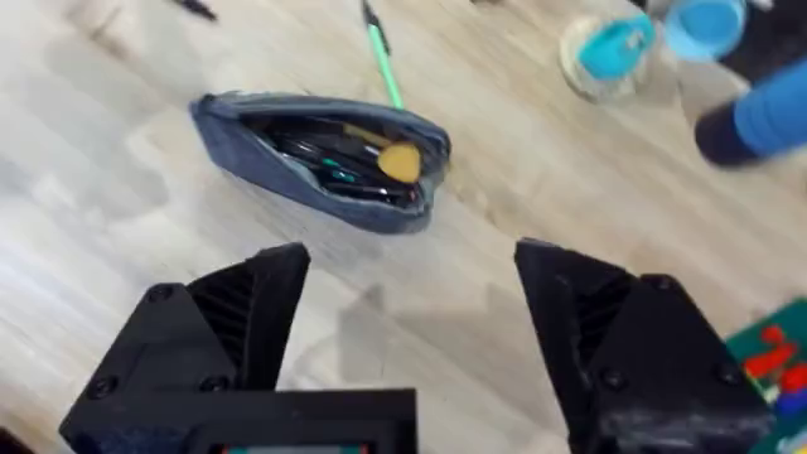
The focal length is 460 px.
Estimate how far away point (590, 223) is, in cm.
48.1
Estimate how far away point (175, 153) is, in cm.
45.6
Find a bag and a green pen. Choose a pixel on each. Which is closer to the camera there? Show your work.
Bag: pixel (228, 114), depth ~ 37.3 cm
Green pen: pixel (380, 42), depth ~ 48.4 cm
Comparison: 37.3 < 48.4
Answer: bag
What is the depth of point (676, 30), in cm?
40.8
